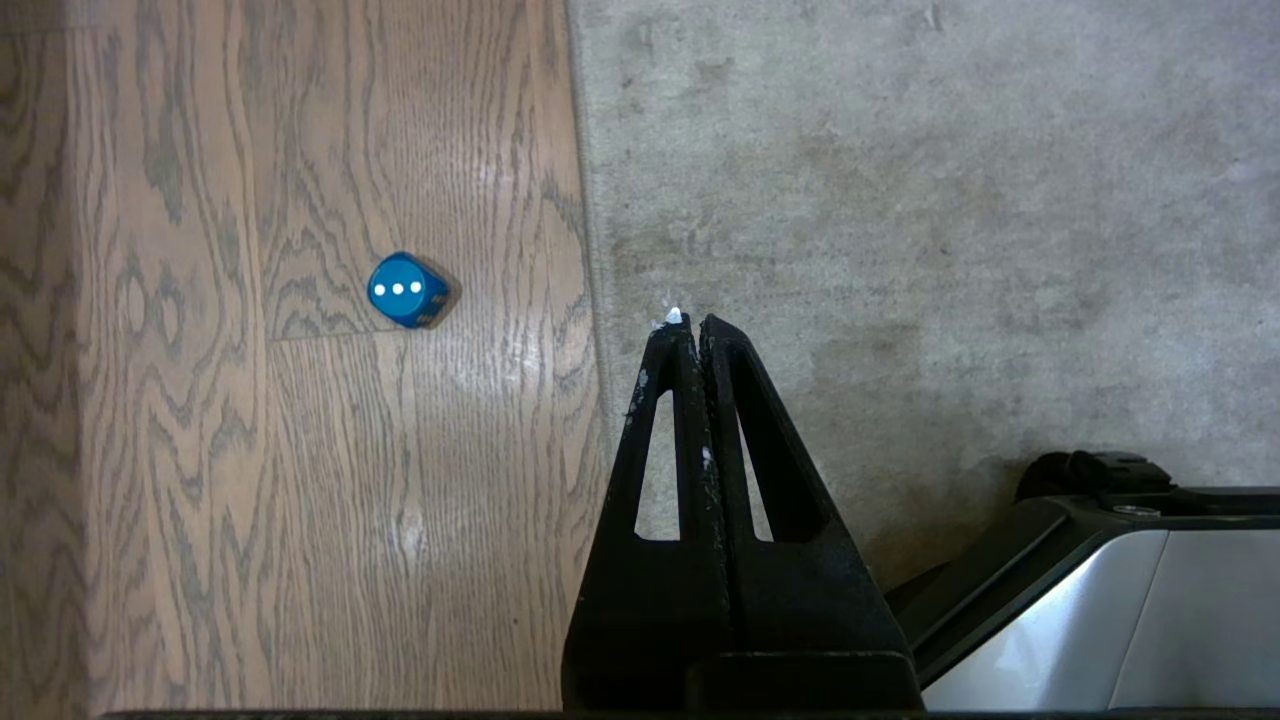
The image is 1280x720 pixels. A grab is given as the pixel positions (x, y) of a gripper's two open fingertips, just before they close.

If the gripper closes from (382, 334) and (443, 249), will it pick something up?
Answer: Yes

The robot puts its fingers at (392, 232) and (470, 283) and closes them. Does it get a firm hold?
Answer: No

